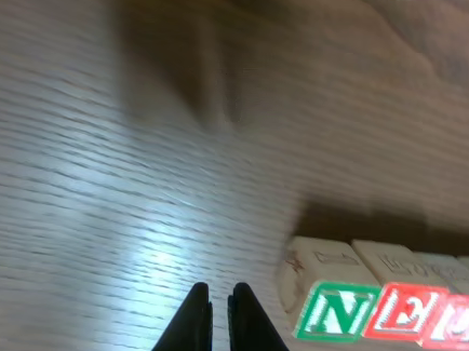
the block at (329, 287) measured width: 4.0 centimeters
